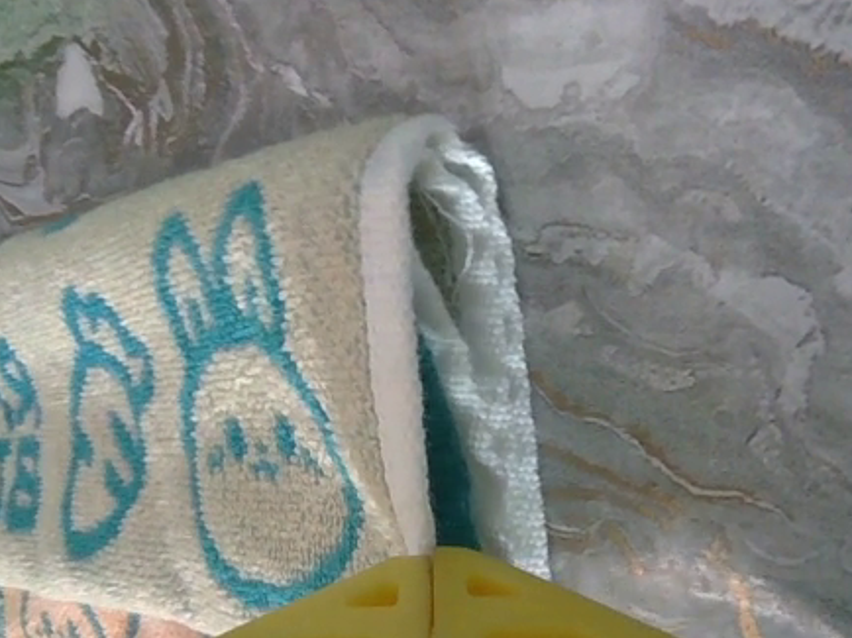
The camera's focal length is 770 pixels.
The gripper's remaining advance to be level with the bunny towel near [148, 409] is 53 millimeters.
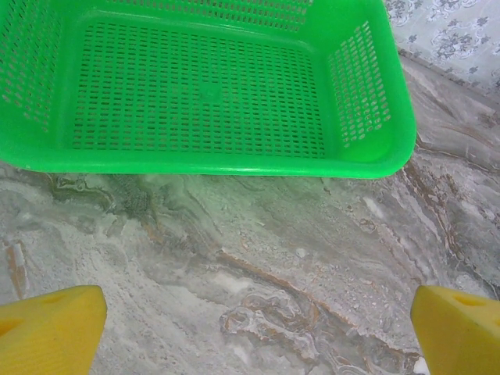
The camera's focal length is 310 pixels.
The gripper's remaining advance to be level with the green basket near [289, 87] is 337 millimeters.
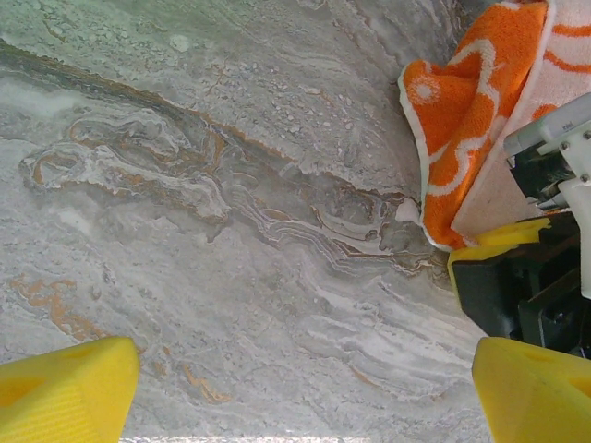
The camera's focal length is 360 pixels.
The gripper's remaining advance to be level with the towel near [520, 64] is 176 millimeters.
